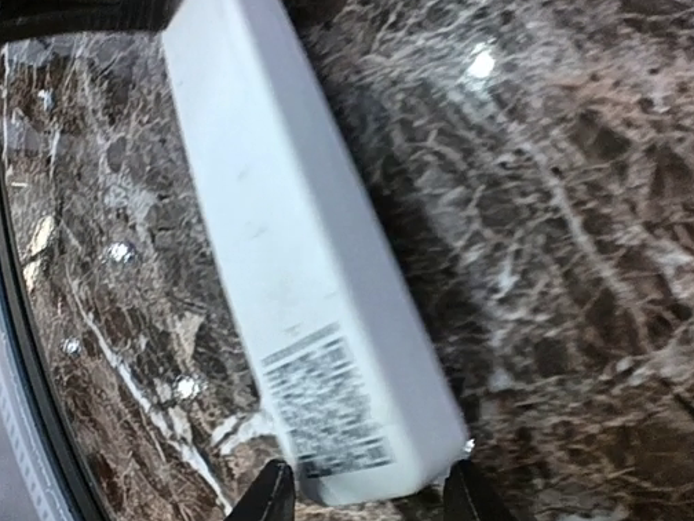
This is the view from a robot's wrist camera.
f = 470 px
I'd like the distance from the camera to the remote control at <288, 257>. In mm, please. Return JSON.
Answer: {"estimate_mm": 94}
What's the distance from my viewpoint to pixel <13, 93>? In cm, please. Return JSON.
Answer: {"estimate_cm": 28.4}
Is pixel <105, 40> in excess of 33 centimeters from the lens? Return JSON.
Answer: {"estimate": false}
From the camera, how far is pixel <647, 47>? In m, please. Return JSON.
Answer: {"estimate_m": 0.074}
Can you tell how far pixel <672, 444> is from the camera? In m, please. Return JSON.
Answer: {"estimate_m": 0.072}
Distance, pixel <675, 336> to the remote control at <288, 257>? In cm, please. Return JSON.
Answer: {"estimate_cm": 7.7}
